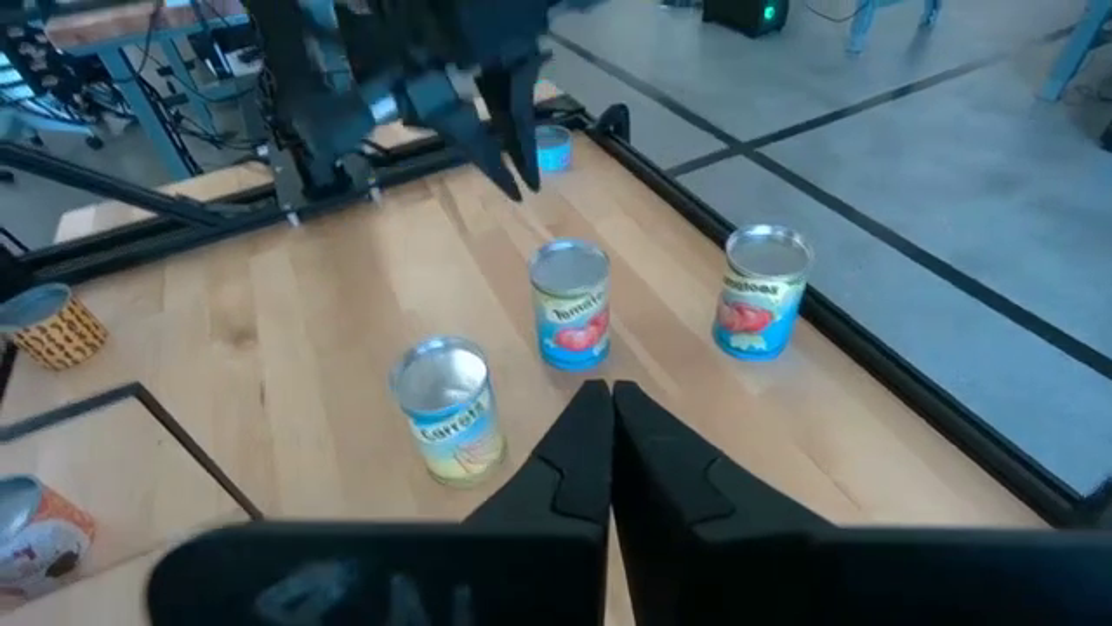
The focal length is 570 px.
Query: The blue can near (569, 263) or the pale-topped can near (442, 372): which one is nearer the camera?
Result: the pale-topped can
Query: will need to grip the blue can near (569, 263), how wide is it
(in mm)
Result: approximately 62 millimetres
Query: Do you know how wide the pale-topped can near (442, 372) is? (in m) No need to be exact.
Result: approximately 0.06 metres
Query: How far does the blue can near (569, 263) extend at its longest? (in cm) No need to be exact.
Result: approximately 11 centimetres
